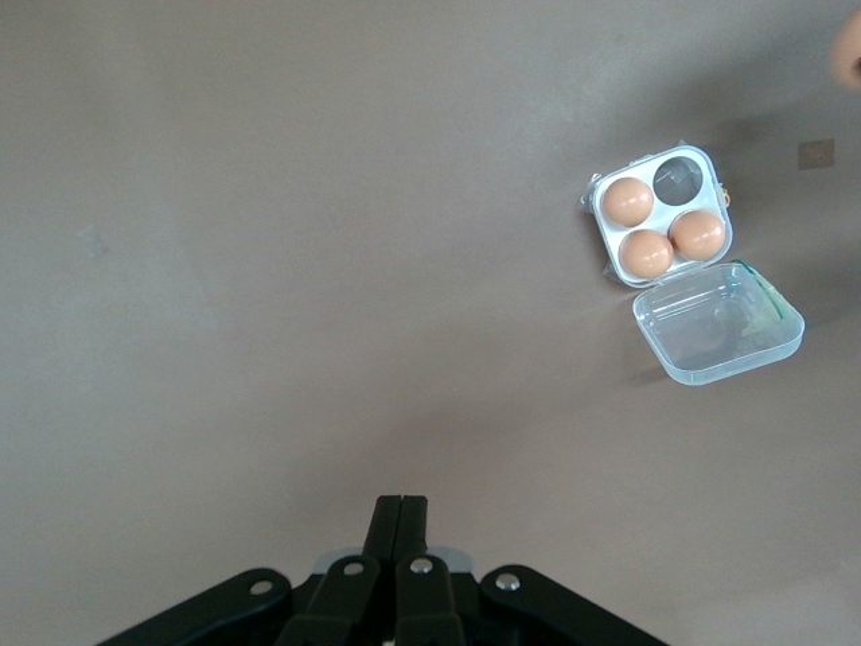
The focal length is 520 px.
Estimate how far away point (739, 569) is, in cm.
52.7
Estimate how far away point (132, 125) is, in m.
0.50
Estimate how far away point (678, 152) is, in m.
0.43
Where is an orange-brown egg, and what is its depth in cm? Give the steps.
Location: (697, 232)
Edge pixels: (670, 235), (725, 235)
Apparent span = 725 - 670 = 55 px
Real span ≈ 4.2 cm
Depth = focal length * real span / apparent span = 520 * 4.2 / 55 = 39.7 cm
